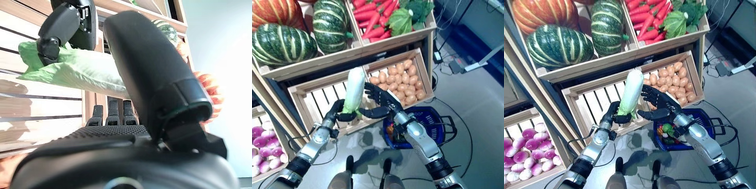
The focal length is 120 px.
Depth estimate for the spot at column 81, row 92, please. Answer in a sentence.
The spot at column 81, row 92 is at a depth of 54cm.
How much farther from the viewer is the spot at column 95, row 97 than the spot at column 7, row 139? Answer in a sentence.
From the viewpoint, the spot at column 95, row 97 is farther than the spot at column 7, row 139 by approximately 19cm.
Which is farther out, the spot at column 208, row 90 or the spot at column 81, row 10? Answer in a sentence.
Depth comparison of the spot at column 208, row 90 and the spot at column 81, row 10: the farther is the spot at column 208, row 90.
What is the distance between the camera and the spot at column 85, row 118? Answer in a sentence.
From the lens, the spot at column 85, row 118 is about 52cm away.
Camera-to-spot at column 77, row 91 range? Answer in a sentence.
From the viewpoint of this photo, the spot at column 77, row 91 is 52cm away.
